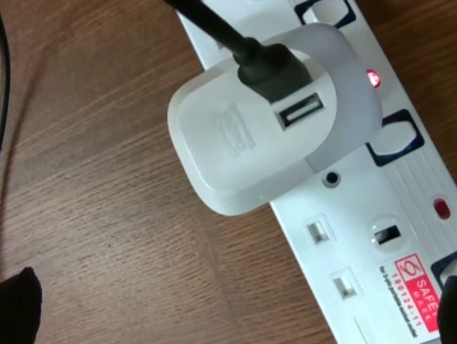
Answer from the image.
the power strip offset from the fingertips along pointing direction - 54 millimetres
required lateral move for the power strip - right
